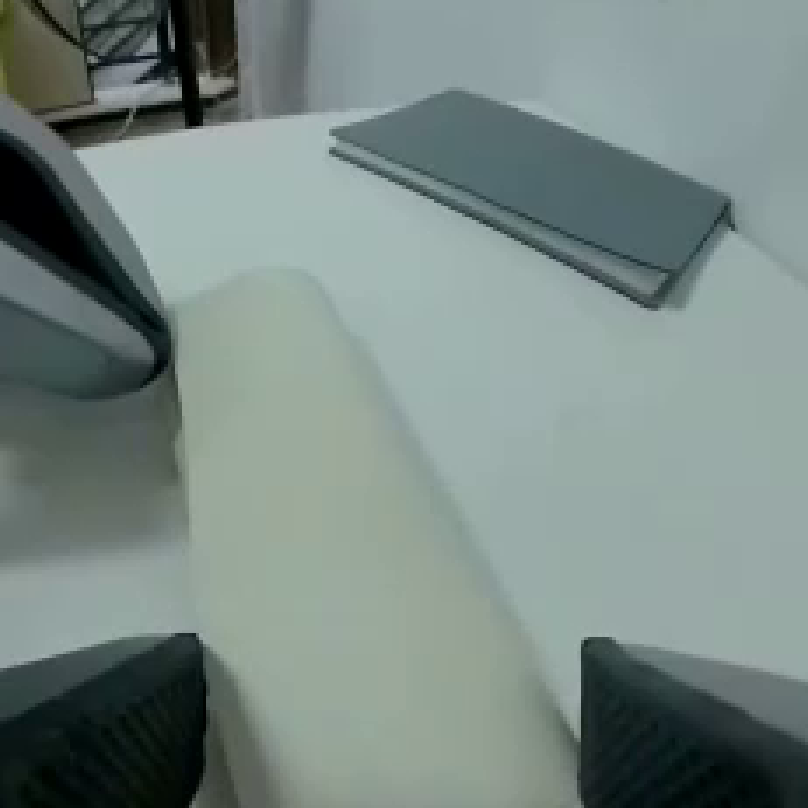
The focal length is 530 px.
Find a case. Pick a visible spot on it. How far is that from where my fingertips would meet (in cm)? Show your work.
Where the fingertips would meet: pixel (349, 625), depth ~ 10.7 cm
Case: pixel (327, 529), depth ~ 11.9 cm
Forward = object depth - fingertip depth = 11.9 - 10.7 = 1.2 cm
Right of the fingertips ~ -0.6 cm
Down from the fingertips ~ -1.8 cm
Total distance = sqrt(forward**2 + right**2 + down**2) = sqrt(1.2**2 + (-0.6)**2 + (-1.8)**2) = 2.2 cm
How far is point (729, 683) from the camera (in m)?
0.062
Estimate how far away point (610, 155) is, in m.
0.327
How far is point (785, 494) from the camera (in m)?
0.168
